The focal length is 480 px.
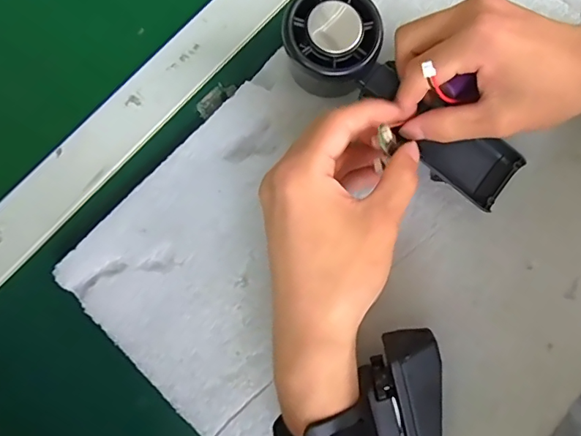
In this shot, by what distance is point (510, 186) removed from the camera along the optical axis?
0.931 ft

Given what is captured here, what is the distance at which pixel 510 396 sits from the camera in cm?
27.7

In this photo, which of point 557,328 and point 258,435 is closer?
point 557,328

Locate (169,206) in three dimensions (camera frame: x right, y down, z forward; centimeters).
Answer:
(-7.3, -0.9, 32.0)

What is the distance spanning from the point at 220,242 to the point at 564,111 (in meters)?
0.215

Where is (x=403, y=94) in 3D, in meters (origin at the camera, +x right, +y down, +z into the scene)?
(0.064, -0.070, 0.261)

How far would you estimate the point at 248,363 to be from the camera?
0.305m

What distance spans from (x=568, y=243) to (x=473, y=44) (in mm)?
143

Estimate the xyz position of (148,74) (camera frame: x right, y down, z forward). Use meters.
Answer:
(-0.096, -0.100, 0.343)

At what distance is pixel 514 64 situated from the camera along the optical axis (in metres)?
0.215

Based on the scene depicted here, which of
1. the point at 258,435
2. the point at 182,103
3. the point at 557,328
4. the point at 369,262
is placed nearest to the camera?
the point at 369,262

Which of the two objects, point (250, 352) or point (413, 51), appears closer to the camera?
point (413, 51)

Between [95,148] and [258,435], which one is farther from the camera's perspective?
[95,148]

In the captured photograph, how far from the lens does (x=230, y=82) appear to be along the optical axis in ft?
1.086

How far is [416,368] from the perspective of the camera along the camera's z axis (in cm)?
24.8

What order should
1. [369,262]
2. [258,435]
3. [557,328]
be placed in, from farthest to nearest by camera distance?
[258,435] → [557,328] → [369,262]

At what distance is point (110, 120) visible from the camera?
34.5 centimetres

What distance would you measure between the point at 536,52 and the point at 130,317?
0.905 feet

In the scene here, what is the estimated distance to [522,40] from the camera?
0.700 feet

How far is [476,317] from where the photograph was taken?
11.13 inches

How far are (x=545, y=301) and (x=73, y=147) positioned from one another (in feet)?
1.045

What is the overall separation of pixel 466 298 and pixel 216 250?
15.5 cm

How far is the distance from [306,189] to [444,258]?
0.113 meters
